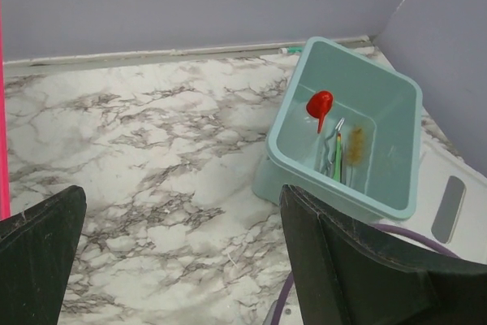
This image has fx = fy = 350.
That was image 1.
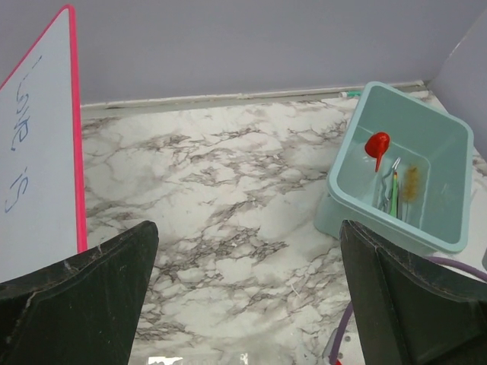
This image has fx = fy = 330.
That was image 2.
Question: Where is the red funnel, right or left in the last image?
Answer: Right

